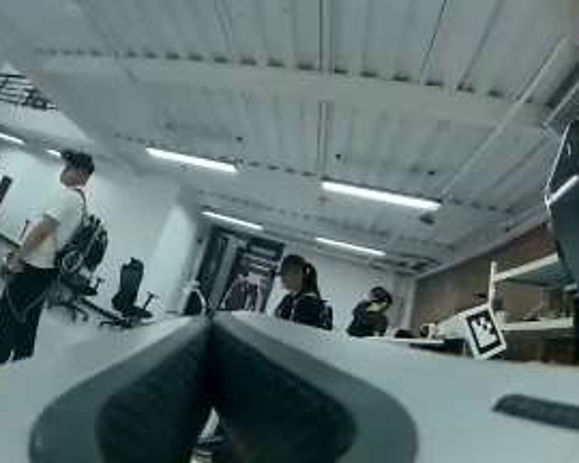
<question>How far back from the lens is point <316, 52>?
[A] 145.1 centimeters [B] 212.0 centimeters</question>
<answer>B</answer>
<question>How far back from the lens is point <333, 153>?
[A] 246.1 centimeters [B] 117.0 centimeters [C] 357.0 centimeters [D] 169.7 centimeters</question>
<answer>C</answer>
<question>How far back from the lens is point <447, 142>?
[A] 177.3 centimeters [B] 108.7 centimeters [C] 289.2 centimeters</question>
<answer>C</answer>
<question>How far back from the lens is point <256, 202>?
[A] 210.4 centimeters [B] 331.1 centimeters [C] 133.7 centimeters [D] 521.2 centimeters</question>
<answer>D</answer>
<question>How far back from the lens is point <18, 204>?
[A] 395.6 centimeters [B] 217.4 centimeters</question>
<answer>A</answer>
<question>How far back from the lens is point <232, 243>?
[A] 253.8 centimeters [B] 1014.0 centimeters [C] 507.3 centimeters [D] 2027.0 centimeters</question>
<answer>C</answer>
